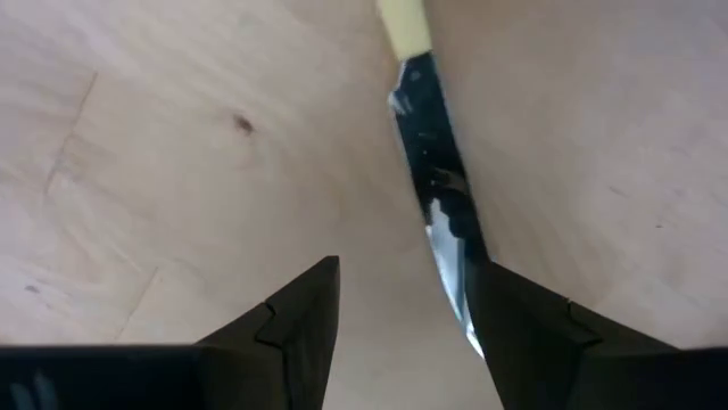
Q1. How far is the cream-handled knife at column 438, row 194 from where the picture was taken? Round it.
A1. 11 centimetres

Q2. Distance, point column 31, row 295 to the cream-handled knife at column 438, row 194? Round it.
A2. 15 centimetres

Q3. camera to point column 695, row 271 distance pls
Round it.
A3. 11 centimetres

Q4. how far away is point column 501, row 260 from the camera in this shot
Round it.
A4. 12 centimetres

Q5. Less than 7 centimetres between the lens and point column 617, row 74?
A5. no

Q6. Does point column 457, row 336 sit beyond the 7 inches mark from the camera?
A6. no

